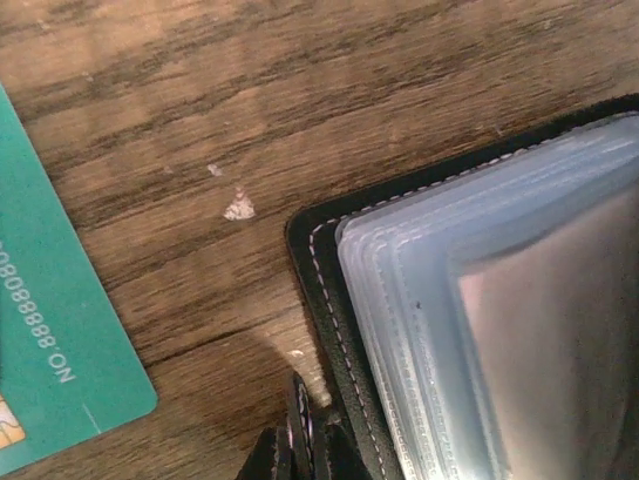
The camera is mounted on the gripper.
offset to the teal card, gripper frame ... Left: 4 cm / up: 2 cm / back: 0 cm
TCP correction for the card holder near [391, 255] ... Right: 1 cm / up: 4 cm
